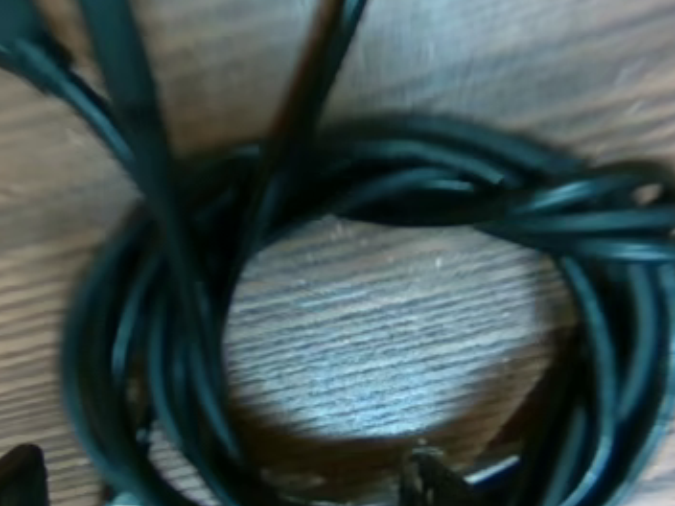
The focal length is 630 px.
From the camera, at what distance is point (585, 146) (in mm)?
129

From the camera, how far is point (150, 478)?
0.443 ft

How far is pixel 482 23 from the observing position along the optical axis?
121 mm

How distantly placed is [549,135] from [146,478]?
0.110 m

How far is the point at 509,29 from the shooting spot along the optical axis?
12.2 cm

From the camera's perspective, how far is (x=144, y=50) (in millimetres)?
117

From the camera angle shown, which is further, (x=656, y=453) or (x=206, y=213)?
(x=656, y=453)

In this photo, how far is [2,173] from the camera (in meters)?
0.121

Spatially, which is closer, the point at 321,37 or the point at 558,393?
the point at 321,37

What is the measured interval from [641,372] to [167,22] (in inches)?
4.47

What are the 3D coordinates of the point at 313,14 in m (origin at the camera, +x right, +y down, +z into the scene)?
(-0.005, -0.045, 0.118)

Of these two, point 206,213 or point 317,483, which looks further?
point 317,483

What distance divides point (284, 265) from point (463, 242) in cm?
3.6

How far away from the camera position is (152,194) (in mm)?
118

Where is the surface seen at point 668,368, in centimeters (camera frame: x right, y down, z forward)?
(6.2, 2.2, 13.1)

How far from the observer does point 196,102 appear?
0.121 meters

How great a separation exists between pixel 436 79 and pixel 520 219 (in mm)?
31

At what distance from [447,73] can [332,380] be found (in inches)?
2.65

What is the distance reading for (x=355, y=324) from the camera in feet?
0.444

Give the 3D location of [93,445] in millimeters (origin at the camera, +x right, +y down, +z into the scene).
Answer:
(-56, 44, 135)

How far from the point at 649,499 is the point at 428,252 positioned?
77mm
